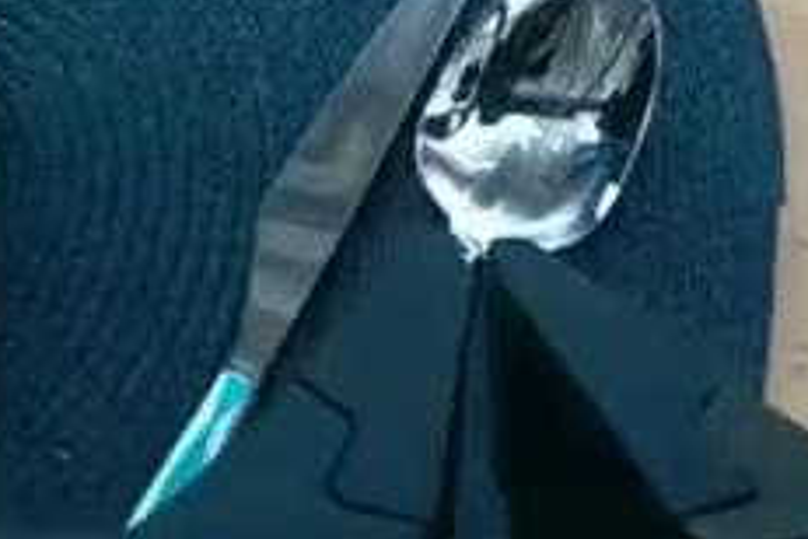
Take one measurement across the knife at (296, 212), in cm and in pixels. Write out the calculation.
True size ≈ 1.9 cm
Endpoints: (263, 195), (344, 237)
Apparent size = √((344 − 263)² + (237 − 195)²) = 91 px
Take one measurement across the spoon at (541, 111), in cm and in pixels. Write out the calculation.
True size ≈ 4.1 cm
Endpoints: (437, 70), (638, 151)
Apparent size = √((638 − 437)² + (151 − 70)²) = 217 px
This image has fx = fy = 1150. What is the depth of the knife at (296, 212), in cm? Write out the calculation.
Distance = focal length × true size ÷ apparent size = 1150 × 1.9 ÷ 91 = 24.0 cm
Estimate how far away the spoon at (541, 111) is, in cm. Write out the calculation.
Distance = focal length × true size ÷ apparent size = 1150 × 4.1 ÷ 217 = 21.7 cm
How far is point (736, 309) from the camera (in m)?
0.213
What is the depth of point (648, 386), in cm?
7.4
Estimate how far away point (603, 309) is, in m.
0.088
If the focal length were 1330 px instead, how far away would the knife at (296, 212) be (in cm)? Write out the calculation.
Distance = focal length × true size ÷ apparent size = 1330 × 1.9 ÷ 91 = 27.8 cm
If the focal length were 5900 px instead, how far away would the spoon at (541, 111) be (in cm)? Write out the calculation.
Distance = focal length × true size ÷ apparent size = 5900 × 4.1 ÷ 217 = 111.5 cm
